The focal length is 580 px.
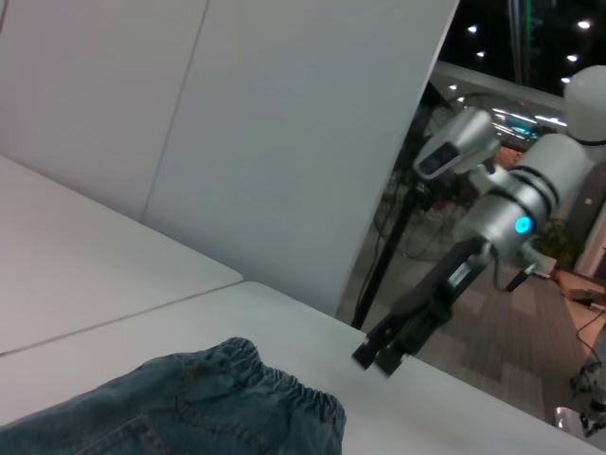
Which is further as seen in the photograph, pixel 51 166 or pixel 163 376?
pixel 51 166

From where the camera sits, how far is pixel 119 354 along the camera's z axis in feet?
1.809

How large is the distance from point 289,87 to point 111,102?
0.326 m

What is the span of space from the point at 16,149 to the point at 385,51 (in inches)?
27.16

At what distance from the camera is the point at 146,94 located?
0.989 meters

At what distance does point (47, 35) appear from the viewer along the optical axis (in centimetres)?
102.5

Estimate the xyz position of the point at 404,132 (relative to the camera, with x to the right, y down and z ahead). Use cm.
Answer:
(16.1, -14.7, 86.3)

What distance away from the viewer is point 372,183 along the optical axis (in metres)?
0.883

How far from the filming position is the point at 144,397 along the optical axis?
1.522 ft

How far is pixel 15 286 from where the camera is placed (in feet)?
1.994

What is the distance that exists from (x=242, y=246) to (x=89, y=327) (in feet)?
1.311

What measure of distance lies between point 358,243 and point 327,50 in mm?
299

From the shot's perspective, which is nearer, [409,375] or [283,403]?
[283,403]

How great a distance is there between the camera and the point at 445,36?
840 millimetres

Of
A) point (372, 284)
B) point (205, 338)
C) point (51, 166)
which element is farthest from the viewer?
point (372, 284)

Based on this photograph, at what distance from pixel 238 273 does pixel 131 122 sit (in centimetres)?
33.2

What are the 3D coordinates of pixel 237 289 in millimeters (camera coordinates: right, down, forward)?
(-86, 86, 835)

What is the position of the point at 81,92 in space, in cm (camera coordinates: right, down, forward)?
(-37.8, -24.3, 102.3)

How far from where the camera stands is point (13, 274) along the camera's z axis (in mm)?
636

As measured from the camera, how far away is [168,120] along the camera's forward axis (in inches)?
38.59

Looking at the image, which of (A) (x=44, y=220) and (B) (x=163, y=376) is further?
(A) (x=44, y=220)

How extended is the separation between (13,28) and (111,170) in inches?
12.22

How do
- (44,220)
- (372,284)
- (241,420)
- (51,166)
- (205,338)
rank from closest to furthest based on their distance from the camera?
(241,420) → (205,338) → (44,220) → (51,166) → (372,284)
